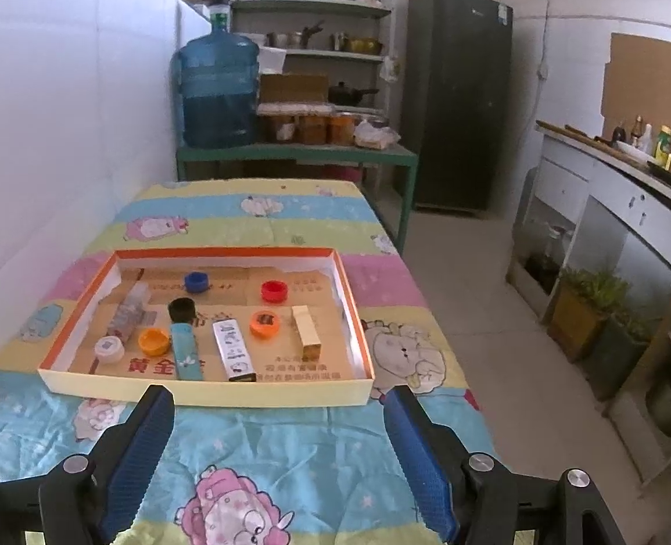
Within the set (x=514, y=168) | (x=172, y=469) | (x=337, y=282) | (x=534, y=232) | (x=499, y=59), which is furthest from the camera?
(x=514, y=168)

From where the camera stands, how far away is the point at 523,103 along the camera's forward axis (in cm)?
192.6

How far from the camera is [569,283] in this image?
1.156 metres

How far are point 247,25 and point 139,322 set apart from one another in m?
2.328

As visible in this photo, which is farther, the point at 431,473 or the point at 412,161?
the point at 412,161

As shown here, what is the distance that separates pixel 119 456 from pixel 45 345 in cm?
34.7

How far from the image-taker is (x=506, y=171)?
2204 millimetres

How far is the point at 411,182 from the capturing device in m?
1.221

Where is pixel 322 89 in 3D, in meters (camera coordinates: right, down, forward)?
(-0.026, -0.659, 1.173)

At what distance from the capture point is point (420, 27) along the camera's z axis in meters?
1.749

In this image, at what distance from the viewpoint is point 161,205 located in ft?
2.131

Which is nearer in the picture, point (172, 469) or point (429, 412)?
point (172, 469)

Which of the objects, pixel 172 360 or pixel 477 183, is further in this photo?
pixel 477 183

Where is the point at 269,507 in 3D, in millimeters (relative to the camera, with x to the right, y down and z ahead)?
(-40, 160, 204)

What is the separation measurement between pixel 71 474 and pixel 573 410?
1.296 m

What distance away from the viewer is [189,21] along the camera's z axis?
1026 mm

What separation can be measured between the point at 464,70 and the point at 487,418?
186.2cm

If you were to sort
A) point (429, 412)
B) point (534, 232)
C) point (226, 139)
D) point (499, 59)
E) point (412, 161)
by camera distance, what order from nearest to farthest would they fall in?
point (429, 412), point (226, 139), point (412, 161), point (534, 232), point (499, 59)

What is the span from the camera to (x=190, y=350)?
1.015ft

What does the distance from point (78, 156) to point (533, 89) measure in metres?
2.384

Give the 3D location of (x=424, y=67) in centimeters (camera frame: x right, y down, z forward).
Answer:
(56.0, -119.9, 182.3)

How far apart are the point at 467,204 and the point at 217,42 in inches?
73.96

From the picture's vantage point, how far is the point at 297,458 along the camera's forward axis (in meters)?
0.243
